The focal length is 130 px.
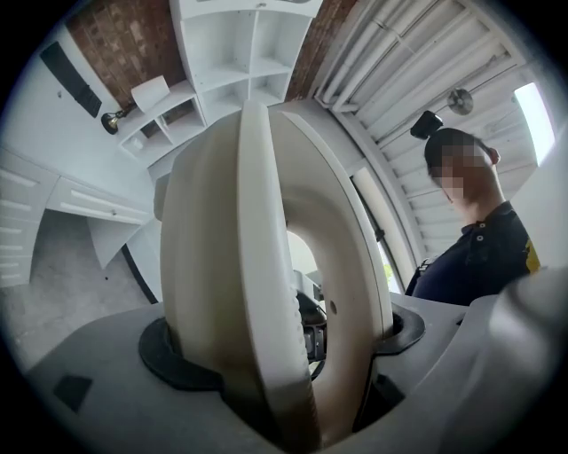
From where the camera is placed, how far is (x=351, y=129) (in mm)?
1329

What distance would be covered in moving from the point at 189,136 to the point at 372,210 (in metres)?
2.13

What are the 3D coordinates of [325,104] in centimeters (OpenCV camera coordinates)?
(42.8, -140.3, 118.5)

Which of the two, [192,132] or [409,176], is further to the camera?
[409,176]

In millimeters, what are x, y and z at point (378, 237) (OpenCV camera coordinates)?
(1267, 148, 1666)

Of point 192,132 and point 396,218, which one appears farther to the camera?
point 396,218

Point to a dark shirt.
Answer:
[479,258]

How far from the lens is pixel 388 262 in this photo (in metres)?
1.73

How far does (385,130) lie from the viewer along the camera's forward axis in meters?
1.19

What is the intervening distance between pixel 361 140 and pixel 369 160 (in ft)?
0.84

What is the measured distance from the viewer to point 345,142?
4.628 feet

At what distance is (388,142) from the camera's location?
1.25 meters

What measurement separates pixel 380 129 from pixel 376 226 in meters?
1.29

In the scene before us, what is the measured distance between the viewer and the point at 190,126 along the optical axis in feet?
2.22

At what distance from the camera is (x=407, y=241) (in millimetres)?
1474

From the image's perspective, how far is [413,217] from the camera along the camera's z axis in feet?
4.63

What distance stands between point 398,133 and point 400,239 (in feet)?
4.35

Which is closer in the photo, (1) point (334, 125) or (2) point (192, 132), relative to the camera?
(2) point (192, 132)
